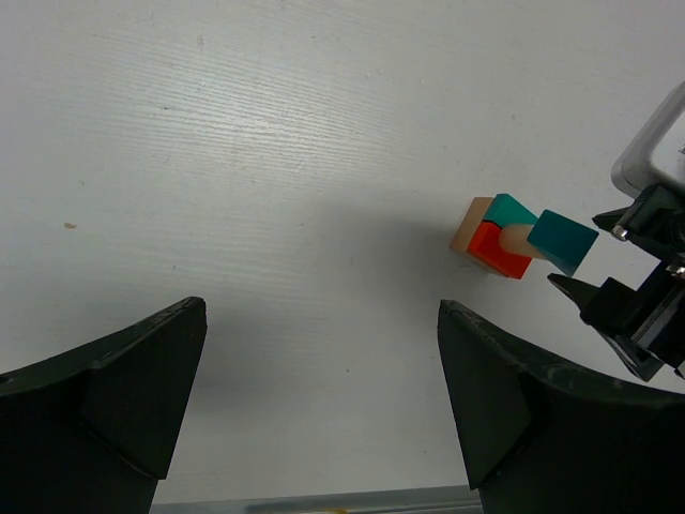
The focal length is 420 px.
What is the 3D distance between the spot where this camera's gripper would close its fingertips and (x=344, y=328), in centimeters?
19.7

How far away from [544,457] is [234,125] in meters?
0.282

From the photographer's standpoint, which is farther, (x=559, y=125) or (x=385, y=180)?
(x=559, y=125)

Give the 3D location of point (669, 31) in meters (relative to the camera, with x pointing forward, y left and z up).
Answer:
(0.390, -0.313, 0.214)

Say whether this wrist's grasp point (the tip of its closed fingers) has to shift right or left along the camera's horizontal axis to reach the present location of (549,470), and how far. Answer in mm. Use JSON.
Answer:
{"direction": "right", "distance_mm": 42}

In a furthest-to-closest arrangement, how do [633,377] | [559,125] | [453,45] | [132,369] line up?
[633,377] → [559,125] → [453,45] → [132,369]

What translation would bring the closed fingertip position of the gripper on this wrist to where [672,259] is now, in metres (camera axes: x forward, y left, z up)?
(0.008, -0.134, 0.017)

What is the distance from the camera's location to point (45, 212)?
0.897 feet

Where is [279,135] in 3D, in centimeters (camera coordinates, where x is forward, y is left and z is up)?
(30.7, 4.0, 9.2)

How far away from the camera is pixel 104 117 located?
0.902 feet

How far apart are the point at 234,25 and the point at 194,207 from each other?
12.9cm

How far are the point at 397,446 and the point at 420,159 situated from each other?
0.818 ft

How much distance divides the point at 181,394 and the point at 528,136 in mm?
354

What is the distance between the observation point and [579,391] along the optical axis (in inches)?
2.66

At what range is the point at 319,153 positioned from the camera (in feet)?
1.042

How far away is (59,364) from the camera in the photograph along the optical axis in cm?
8.7

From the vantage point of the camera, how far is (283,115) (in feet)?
1.005

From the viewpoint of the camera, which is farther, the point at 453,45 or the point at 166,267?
the point at 453,45

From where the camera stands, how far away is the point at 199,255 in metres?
0.304

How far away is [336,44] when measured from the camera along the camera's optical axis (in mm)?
309

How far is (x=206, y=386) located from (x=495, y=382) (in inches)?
10.58

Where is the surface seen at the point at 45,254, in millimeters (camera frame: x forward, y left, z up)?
(277, 192, 4)

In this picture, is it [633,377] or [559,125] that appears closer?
[559,125]

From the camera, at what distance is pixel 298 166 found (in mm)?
314

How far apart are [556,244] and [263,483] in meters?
0.288

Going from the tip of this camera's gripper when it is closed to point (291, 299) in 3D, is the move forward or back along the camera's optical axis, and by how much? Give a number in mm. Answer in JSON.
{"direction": "forward", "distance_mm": 178}

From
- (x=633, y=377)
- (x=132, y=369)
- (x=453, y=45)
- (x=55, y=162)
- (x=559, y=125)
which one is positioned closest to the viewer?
(x=132, y=369)
